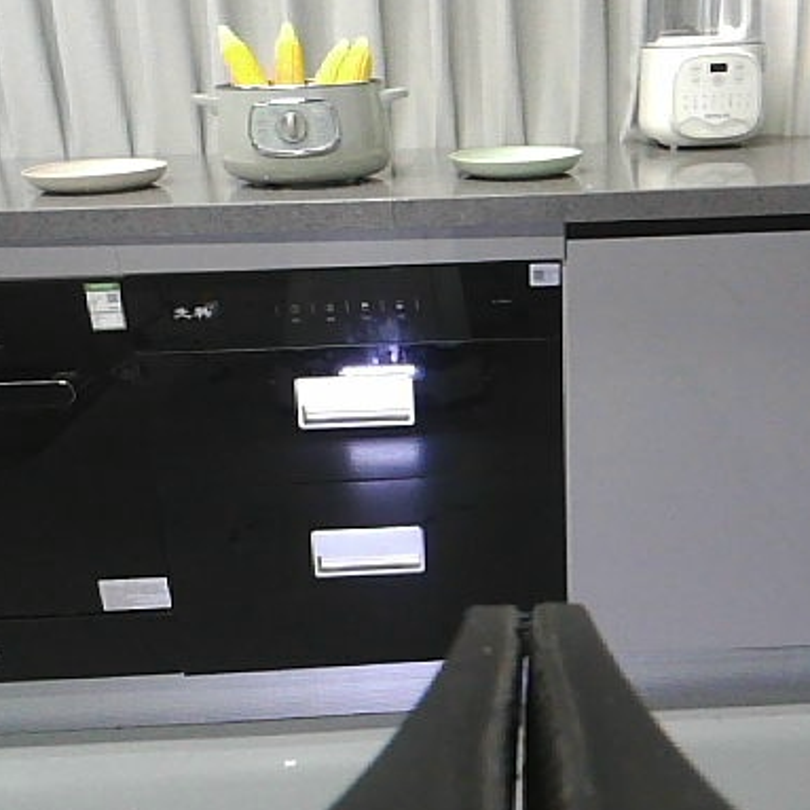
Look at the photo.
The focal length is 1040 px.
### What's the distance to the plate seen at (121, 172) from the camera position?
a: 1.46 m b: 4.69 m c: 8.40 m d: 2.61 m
a

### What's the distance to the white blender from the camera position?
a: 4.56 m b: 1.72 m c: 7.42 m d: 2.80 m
b

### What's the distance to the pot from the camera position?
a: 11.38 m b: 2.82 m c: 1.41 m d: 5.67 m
c

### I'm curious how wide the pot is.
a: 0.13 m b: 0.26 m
a

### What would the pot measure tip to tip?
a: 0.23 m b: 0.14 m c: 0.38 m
a

